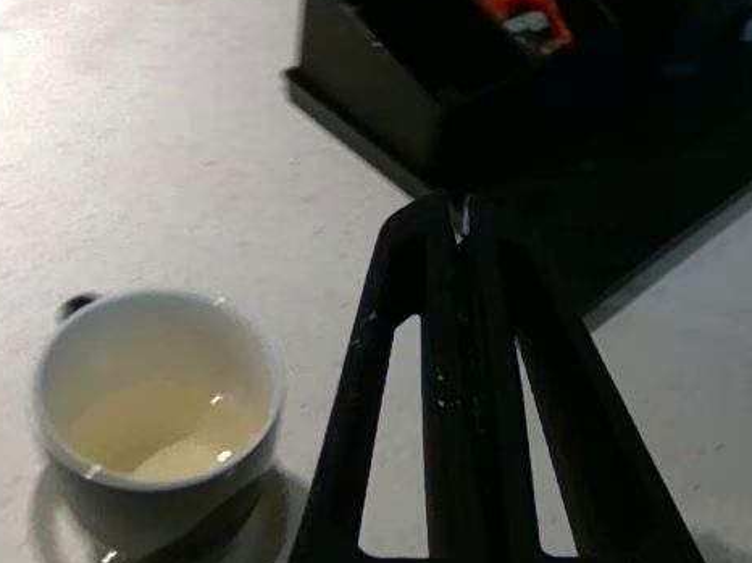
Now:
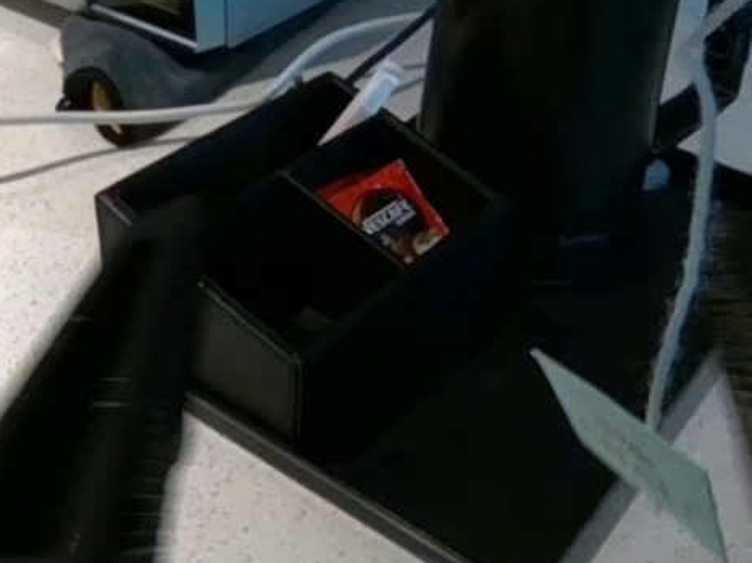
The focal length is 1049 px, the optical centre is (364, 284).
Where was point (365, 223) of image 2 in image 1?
[507, 24]
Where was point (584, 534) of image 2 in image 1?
[633, 282]
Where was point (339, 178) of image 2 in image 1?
out of view
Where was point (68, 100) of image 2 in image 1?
out of view
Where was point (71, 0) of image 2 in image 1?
out of view
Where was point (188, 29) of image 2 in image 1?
out of view
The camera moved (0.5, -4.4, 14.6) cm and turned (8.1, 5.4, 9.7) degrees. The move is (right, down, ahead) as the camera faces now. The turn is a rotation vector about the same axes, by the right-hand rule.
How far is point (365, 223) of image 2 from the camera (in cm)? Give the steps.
Same point in image 1: (507, 24)
Lens distortion: small
With the camera's turn undone = (507, 24) rotated by (-8.1, -5.4, -9.7) degrees = (373, 166)
Disparity in y = 166 - 223 = -57 px
Pixels from centre = 166 - 284 = -118 px
Depth = (focal length × move down - pixels from centre × move ahead) / disparity = (1049 × (-4.4) - (-118) × 14.6) / (-57) = (-4615.6 - (-1722.8)) / (-57) = -2892.8 / (-57) = 50.8 cm
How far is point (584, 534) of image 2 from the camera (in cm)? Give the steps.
Same point in image 1: (633, 282)
Lens distortion: small
With the camera's turn undone = (633, 282) rotated by (-8.1, -5.4, -9.7) degrees = (540, 393)
Disparity in y = 393 - 534 = -141 px
Pixels from centre = 393 - 284 = 109 px
Depth = (focal length × move down - pixels from centre × move ahead) / disparity = (1049 × (-4.4) - 109 × 14.6) / (-141) = (-4615.6 - 1591.4) / (-141) = -6207 / (-141) = 44.0 cm
